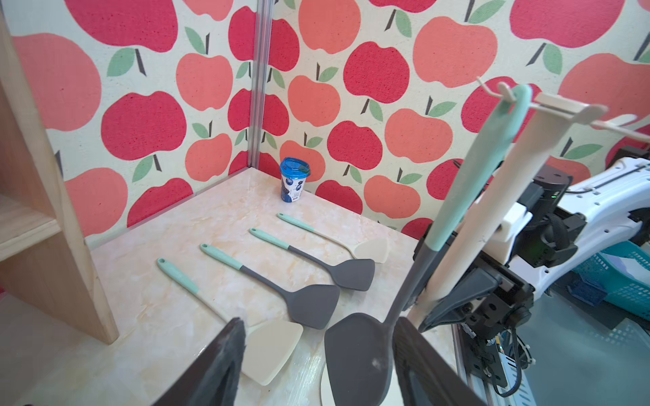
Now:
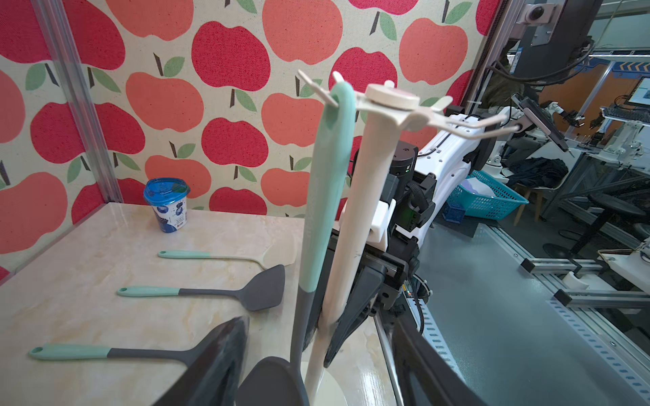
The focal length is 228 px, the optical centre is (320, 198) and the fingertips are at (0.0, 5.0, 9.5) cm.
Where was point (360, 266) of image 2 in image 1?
[474, 264]
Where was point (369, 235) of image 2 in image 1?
[496, 230]
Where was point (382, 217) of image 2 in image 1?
[515, 218]
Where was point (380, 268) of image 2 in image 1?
[494, 275]
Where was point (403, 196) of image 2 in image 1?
[537, 224]
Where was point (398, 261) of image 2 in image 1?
[518, 278]
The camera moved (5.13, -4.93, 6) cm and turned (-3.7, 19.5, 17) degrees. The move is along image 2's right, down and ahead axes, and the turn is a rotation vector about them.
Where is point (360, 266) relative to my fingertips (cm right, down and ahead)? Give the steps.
In image 1: (474, 264)
Lens distortion: small
Without the rotation = (474, 264) rotated by (3.7, -19.5, -17) degrees = (387, 210)
Shift in y = 210 - 266 = -56 px
Pixels from centre = 210 - 198 = 12 px
Depth = (focal length · move down - pixels from centre · move ahead) / shift = (228 · (-4.93) - 12 · 6) / (-56) = (-1124.04 - 72) / (-56) = -1196.04 / (-56) = 21.4 cm
Right of the camera ≈ 3.7 cm
Down from the camera ≈ 6.1 cm
Offset = (right, down, depth) - fingertips = (3.7, 6.1, 21.4) - (0.0, 5.0, 9.5) = (3.7, 1.1, 11.9) cm
Between the fingers? no
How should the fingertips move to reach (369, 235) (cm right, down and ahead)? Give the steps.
In image 1: (496, 230)
Lens distortion: small
Without the rotation = (496, 230) rotated by (3.7, -19.5, -17) degrees = (395, 177)
Shift in y = 177 - 235 = -58 px
Pixels from centre = 177 - 198 = -21 px
Depth = (focal length · move down - pixels from centre · move ahead) / shift = (228 · (-4.93) - (-21) · 6) / (-58) = (-1124.04 - (-126)) / (-58) = -998.04 / (-58) = 17.2 cm
Right of the camera ≈ 3.7 cm
Down from the camera ≈ 2.6 cm
Offset = (right, down, depth) - fingertips = (3.7, 2.6, 17.2) - (0.0, 5.0, 9.5) = (3.7, -2.4, 7.7) cm
Between the fingers? no
